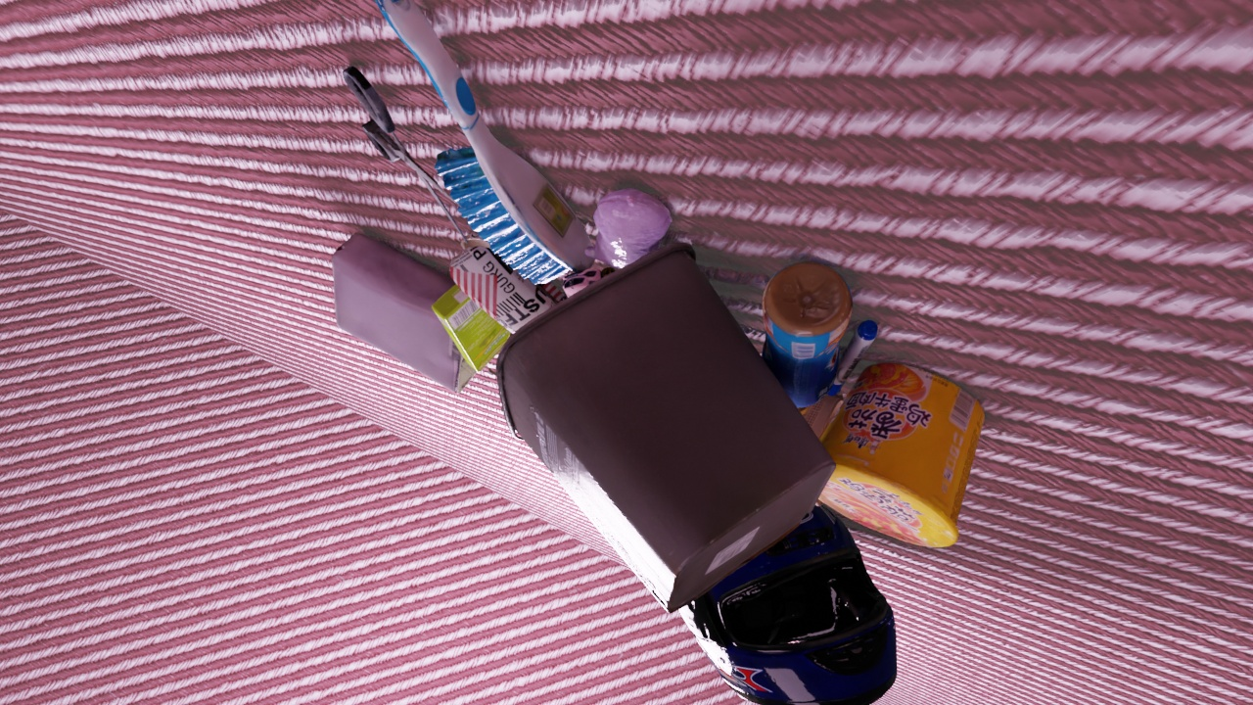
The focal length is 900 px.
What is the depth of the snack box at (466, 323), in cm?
105.9
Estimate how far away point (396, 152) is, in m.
0.782
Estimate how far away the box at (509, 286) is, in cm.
97.0
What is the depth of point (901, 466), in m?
0.700
